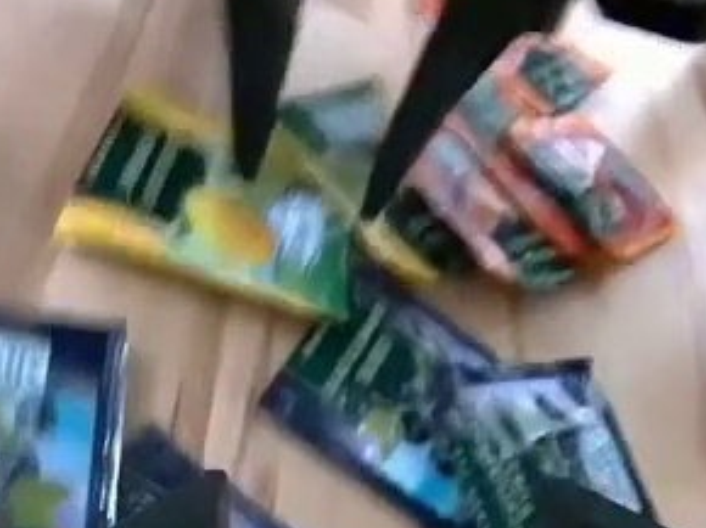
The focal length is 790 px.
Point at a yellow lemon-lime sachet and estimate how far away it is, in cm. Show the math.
Location: (166, 212)
Edge pixels: (92, 161), (350, 240)
Size in pixels = √((350 − 92)² + (240 − 161)²) = 270 px
True size ≈ 7.5 cm
Distance = focal length × true size / size in pixels = 790 × 7.5 / 270 = 21.9 cm
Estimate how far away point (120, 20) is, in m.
0.24
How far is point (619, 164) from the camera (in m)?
0.31
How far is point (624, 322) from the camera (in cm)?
27.4
